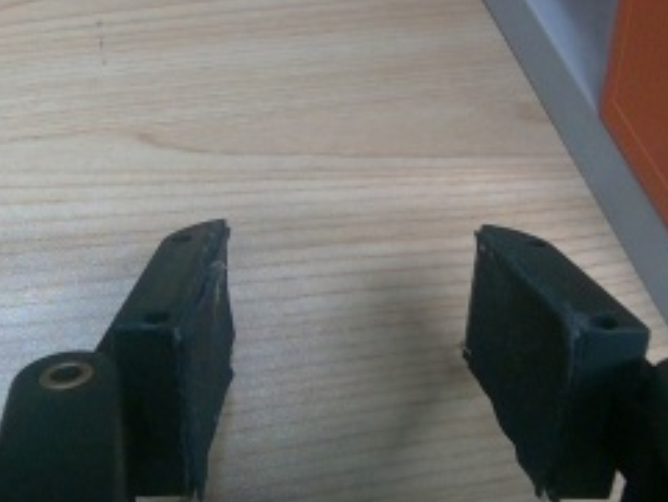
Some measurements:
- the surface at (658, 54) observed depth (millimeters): 122
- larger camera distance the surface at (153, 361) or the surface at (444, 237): surface at (444, 237)
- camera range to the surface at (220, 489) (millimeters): 96
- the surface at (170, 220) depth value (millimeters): 119
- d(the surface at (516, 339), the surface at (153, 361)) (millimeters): 48
